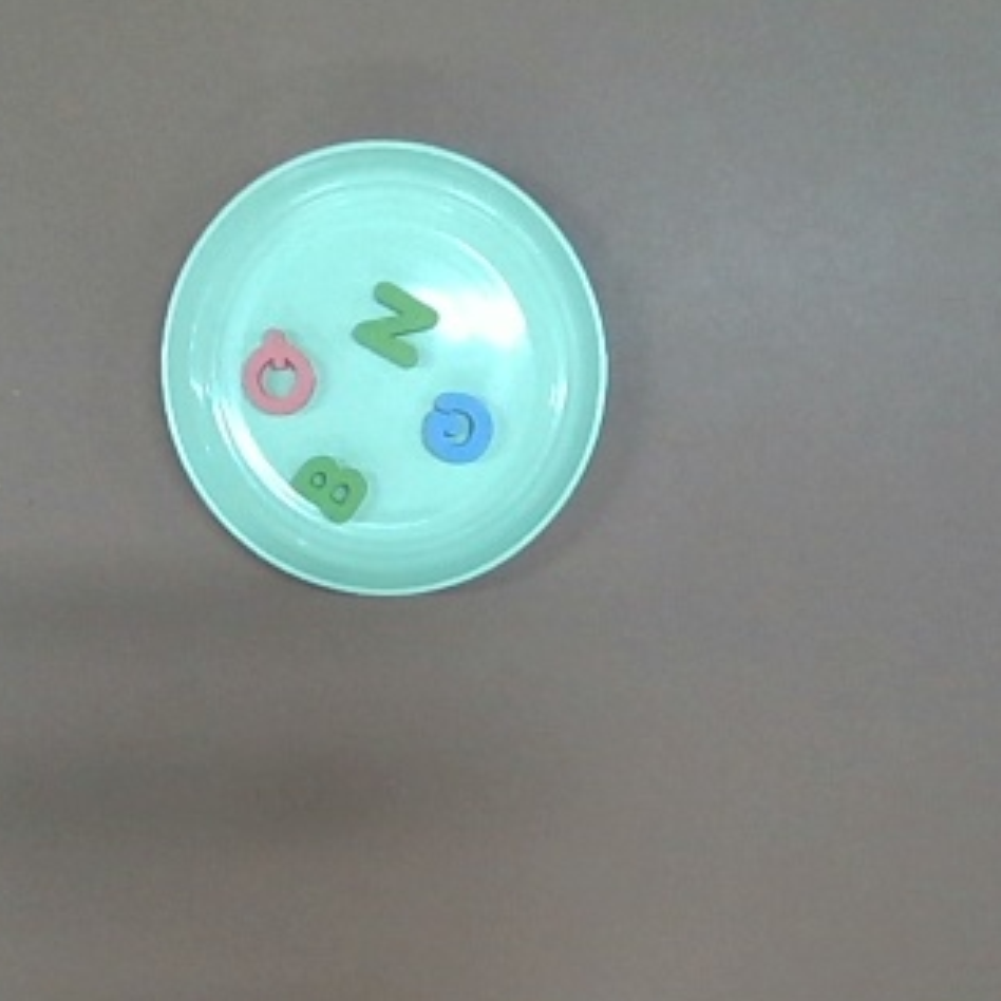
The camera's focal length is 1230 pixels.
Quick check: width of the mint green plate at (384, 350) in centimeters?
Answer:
19.8 centimeters
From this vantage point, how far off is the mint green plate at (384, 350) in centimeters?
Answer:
56.3 centimeters
